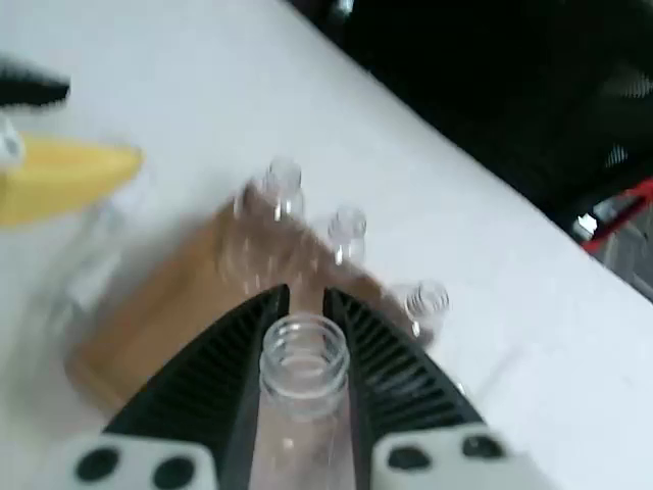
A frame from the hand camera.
Which has the larger distance to the camera, the box seen at (167,307) or point (420,143)?

Point (420,143), it's more distant.

Point (285,68): less than 46 inches from camera? Return a boolean.

true

Tell me how far into the scene point (84,281) sits, measured from the camera.

The camera is 12.5 inches from point (84,281).

What's the range from the camera to point (70,111)?

Roughly 15.4 inches from the viewpoint.

Which object has the greater depth, point (44,386) or point (103,221)?

Point (103,221) lies farther out.

